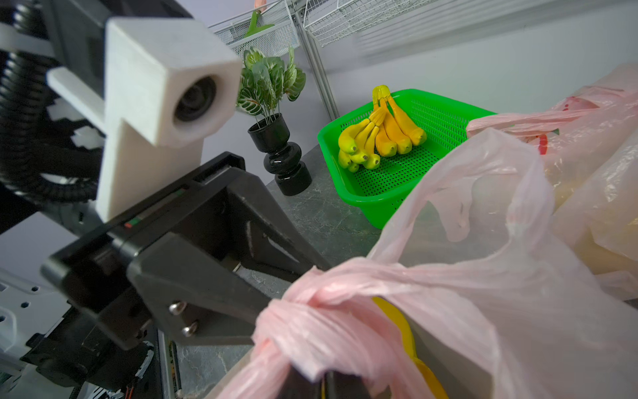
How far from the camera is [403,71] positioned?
58.3 centimetres

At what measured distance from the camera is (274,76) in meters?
0.488

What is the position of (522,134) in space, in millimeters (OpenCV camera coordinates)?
(232, -63, 256)

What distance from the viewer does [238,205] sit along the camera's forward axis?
4.74 inches

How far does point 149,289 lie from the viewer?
8.5cm

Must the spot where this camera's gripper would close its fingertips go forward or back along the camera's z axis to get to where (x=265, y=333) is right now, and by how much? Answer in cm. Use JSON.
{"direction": "back", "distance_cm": 2.2}

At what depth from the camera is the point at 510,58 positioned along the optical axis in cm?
41.7

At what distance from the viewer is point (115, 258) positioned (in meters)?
0.092

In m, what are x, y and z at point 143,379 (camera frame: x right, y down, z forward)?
(-0.268, 0.262, 0.338)

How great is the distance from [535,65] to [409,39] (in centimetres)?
25.2

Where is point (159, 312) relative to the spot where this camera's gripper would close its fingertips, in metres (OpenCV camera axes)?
(-0.068, -0.005, -0.002)

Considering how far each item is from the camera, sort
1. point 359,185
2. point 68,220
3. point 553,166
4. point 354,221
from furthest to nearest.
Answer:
point 359,185 > point 354,221 > point 553,166 > point 68,220

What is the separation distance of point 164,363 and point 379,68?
2.508ft

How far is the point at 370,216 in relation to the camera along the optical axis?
35.6cm

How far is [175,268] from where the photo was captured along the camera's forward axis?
3.37 inches

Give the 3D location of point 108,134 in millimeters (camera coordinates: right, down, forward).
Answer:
(-66, -17, 69)

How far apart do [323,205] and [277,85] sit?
265 millimetres

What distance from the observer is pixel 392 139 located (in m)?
0.516

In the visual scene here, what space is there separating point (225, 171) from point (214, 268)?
0.055 m

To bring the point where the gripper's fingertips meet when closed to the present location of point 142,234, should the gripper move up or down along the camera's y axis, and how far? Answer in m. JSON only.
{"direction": "up", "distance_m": 0.035}

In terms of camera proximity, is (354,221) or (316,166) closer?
(354,221)

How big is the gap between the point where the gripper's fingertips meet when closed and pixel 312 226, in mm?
374

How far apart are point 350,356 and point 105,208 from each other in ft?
0.356

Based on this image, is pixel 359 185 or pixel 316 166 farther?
pixel 316 166

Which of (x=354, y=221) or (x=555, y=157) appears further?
(x=354, y=221)

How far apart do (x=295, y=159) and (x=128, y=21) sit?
0.502m

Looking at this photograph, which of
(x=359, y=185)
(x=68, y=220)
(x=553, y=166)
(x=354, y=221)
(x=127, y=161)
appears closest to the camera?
(x=127, y=161)
